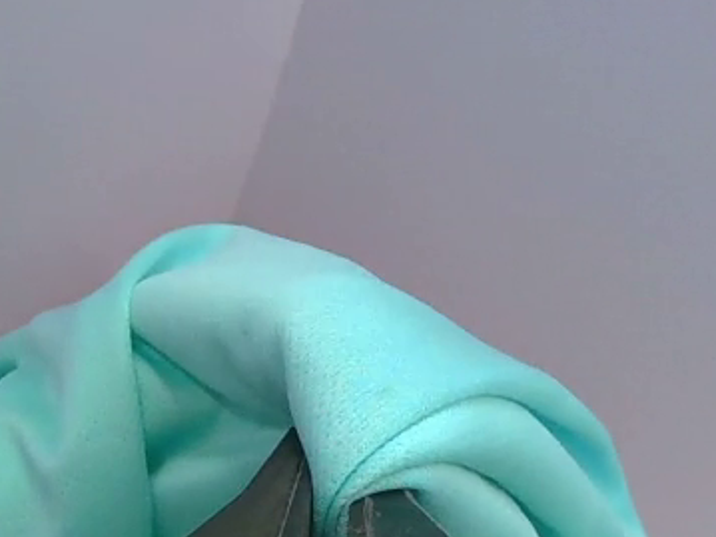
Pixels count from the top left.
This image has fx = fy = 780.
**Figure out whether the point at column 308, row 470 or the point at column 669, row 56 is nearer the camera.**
point at column 308, row 470

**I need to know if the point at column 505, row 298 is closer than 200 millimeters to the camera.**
no

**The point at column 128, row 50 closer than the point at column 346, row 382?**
no

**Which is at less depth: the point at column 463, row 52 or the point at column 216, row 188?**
point at column 463, row 52

